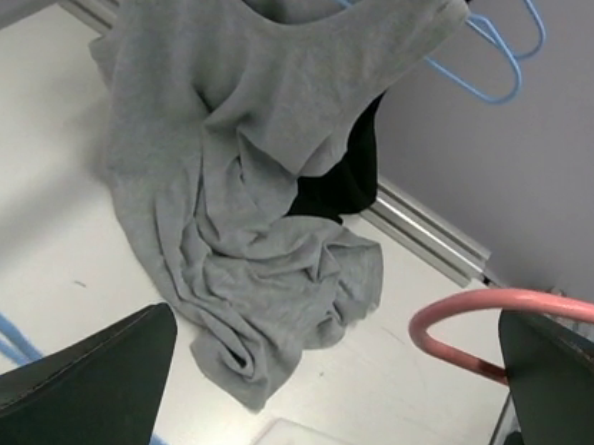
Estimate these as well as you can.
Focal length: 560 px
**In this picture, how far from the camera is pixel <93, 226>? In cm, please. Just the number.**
56.7

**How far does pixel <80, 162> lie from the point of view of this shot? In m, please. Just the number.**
0.604

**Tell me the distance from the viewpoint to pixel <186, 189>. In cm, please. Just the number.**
57.9

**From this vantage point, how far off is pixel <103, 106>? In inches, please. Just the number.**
25.6

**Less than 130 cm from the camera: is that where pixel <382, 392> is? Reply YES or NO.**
YES

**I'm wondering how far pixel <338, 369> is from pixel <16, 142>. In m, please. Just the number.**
0.400

